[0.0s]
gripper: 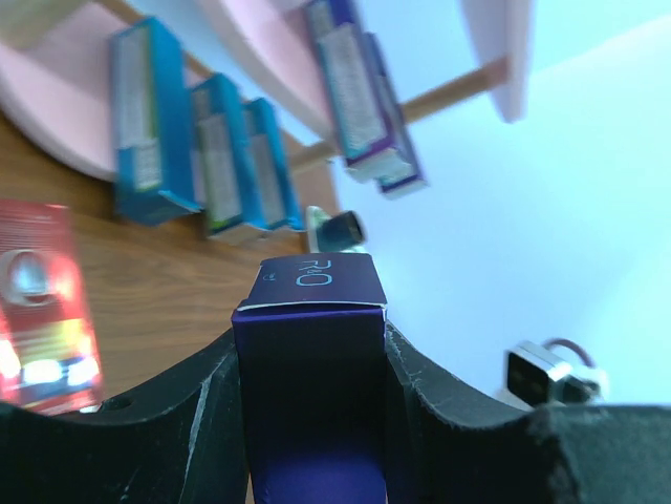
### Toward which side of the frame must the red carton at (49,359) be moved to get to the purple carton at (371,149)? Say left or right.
Right.

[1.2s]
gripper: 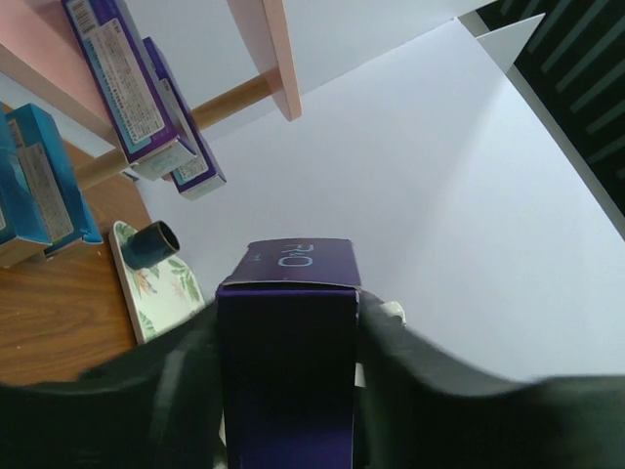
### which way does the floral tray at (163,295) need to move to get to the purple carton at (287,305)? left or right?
Right.

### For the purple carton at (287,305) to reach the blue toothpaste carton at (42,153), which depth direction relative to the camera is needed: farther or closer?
Farther.

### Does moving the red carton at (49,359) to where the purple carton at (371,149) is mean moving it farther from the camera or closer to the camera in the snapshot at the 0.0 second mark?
Farther.

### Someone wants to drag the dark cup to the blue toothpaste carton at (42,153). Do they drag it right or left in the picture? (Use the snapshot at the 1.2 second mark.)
Left.

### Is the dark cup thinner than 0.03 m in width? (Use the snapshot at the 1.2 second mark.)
No.

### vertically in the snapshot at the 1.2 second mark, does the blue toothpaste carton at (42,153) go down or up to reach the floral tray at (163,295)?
Down.

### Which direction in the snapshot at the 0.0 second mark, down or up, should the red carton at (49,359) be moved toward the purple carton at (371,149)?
Up.

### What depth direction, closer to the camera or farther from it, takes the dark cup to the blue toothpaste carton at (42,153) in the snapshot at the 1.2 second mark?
Closer.

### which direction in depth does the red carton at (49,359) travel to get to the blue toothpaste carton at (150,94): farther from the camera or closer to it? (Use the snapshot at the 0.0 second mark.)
Farther.

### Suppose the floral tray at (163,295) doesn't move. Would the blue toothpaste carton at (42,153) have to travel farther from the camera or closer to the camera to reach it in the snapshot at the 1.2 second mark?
Farther.

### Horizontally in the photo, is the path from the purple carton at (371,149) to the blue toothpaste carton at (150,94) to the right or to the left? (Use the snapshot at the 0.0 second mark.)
Left.

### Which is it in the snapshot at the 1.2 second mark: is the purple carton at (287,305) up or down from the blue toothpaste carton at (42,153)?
Down.

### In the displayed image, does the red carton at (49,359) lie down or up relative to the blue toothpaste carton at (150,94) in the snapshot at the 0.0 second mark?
Down.

